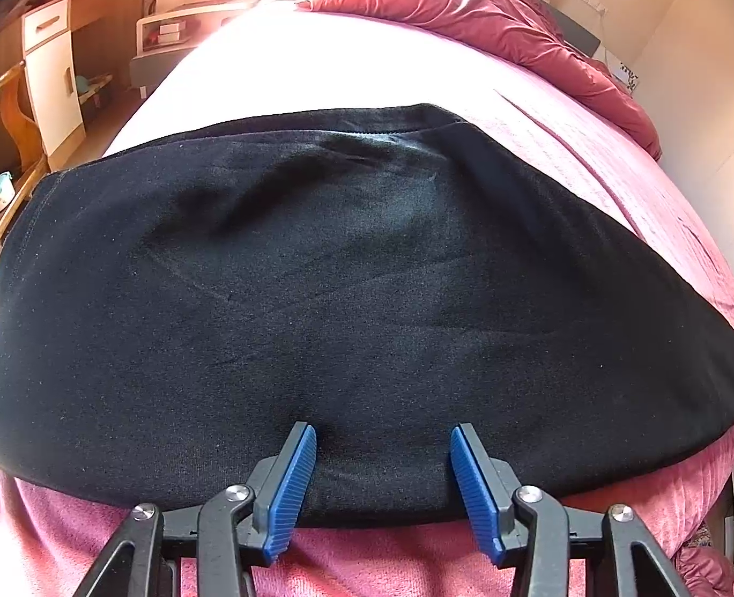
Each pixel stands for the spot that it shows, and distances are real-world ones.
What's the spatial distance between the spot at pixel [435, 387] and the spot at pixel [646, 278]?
The distance from the spot at pixel [435, 387] to the spot at pixel [646, 278] is 216 millimeters.

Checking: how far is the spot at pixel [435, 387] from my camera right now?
Looking through the camera, the spot at pixel [435, 387] is about 130 millimeters away.

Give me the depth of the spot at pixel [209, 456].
The distance from the camera to the spot at pixel [209, 456] comes out to 101 millimeters.

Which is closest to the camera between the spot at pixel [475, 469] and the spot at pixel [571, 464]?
Weighing the spot at pixel [475, 469] against the spot at pixel [571, 464] for camera distance, the nearer is the spot at pixel [475, 469].

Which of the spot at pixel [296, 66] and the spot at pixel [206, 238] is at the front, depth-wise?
Weighing the spot at pixel [296, 66] against the spot at pixel [206, 238] for camera distance, the nearer is the spot at pixel [206, 238].

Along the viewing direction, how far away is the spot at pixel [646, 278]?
Relative to the camera, the spot at pixel [646, 278] sits at a depth of 196 millimeters.

